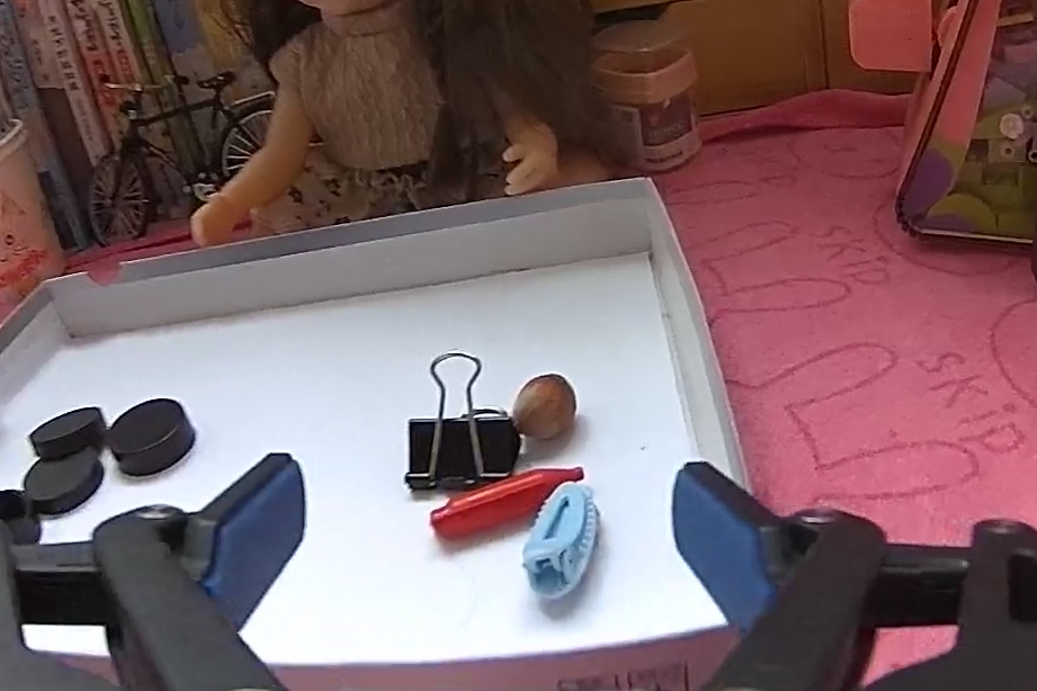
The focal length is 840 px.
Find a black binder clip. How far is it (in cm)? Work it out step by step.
Pixel: (472, 448)
Endpoints: (409, 420), (512, 420)
Size in the image = 512 - 409 = 103 px
Real size ≈ 3.4 cm
Distance from the camera = focal length · real size / size in the image = 840 · 3.4 / 103 = 27.7 cm
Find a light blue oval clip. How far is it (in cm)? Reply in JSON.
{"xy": [565, 529], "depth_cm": 21.7}
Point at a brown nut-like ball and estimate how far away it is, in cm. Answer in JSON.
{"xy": [547, 397], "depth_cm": 26.2}
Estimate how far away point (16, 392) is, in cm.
35.0
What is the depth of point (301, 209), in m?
0.438
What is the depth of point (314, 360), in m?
0.337
